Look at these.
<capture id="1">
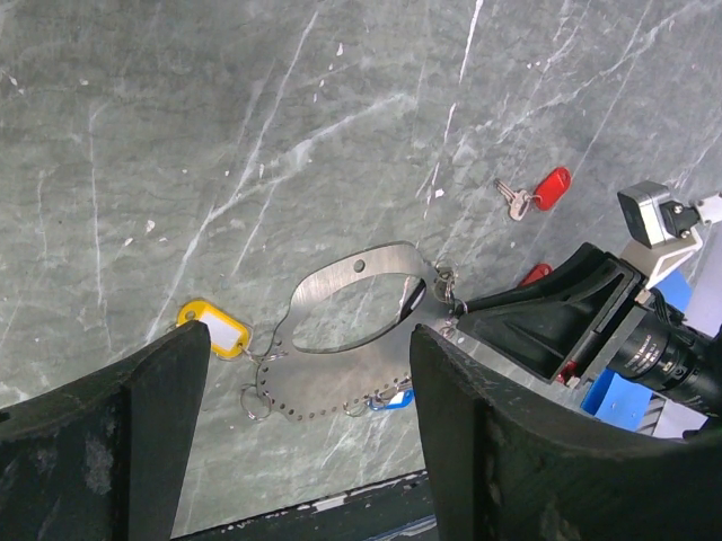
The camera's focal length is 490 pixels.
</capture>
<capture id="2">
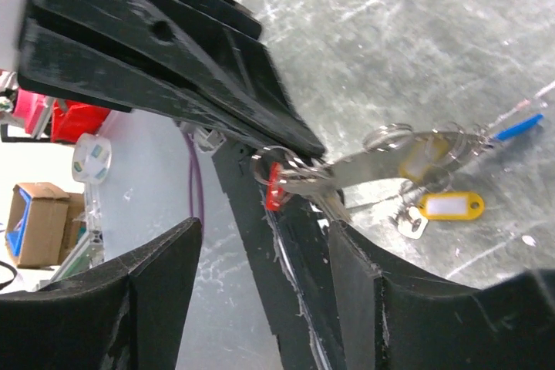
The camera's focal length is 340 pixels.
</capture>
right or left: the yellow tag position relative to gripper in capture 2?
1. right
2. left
1.

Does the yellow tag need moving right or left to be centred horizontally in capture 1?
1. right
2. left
1.

